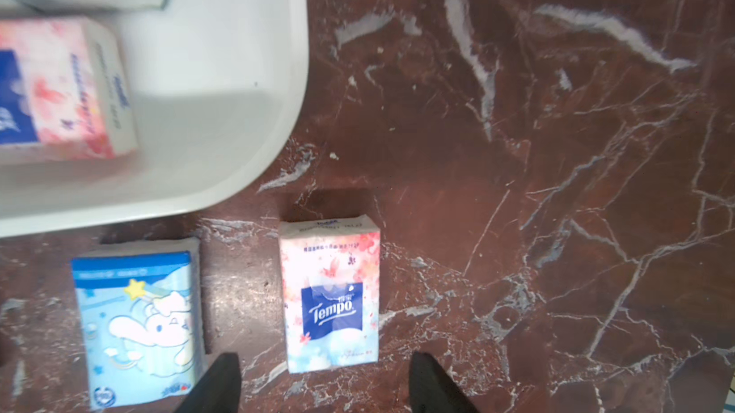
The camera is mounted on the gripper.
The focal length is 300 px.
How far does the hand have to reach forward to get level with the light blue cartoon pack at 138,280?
approx. 4.9cm
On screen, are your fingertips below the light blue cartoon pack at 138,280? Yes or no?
yes
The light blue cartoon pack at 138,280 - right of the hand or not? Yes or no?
no
